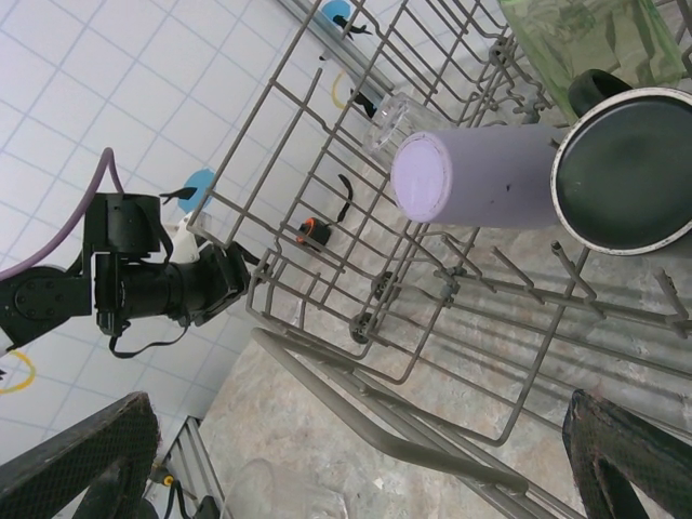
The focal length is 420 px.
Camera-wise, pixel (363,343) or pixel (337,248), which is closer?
Pixel (363,343)
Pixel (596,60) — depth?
Around 27.2 cm
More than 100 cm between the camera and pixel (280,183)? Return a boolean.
False
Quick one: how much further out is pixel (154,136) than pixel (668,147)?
Around 49.1 cm
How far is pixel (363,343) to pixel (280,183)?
Around 41.7 cm
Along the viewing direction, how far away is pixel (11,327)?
Around 35.4 cm
